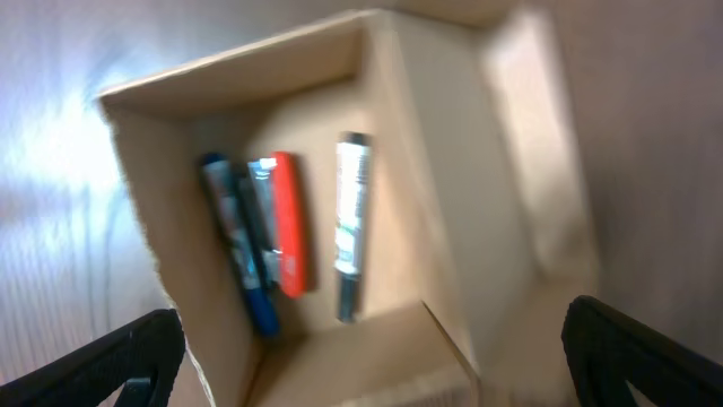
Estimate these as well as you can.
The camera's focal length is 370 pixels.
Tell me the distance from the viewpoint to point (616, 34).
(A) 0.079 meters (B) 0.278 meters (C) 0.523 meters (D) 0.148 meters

(B) 0.278 meters

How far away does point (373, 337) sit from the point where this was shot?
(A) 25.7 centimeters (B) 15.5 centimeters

(A) 25.7 centimeters

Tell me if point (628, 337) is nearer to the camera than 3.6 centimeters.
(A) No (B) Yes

(A) No

